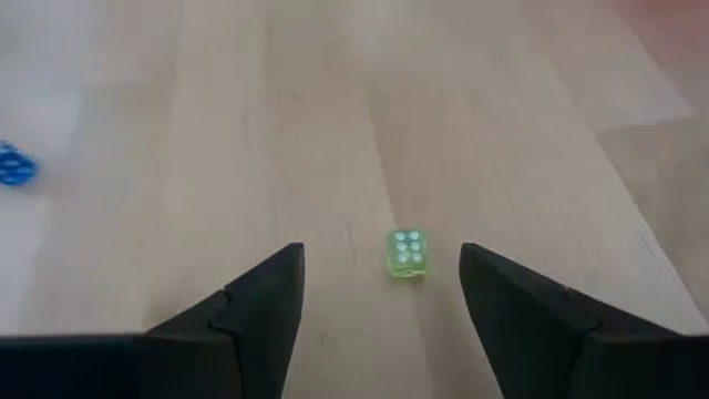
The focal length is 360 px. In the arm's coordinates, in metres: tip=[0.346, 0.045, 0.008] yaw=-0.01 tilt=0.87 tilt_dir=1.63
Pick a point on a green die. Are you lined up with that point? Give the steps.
Green die: at (407, 254)
Going straight down, the gripper lands at: (385, 279)
Gap right in the picture: about 0.008 m
Gap up in the picture: about 0.008 m
Picture right, in the arm's axes = (cos(yaw), sin(yaw)) = (cos(-0.01), sin(-0.01)) = (1.000, -0.010)
Picture up, in the arm's axes = (-sin(yaw), cos(yaw)) = (0.010, 1.000)
Move = gap right * picture right + gap up * picture up = 0.008 * (1.000, -0.010) + 0.008 * (0.010, 1.000) = (0.008, 0.008) m
New position = tip + move = (0.346, 0.045) + (0.008, 0.008) = (0.354, 0.053) m
Length of the move = sqrt(0.008^2 + 0.008^2) = 0.011 m
Lined up (within 0.02 m)? 0.011 < 0.02, so yes
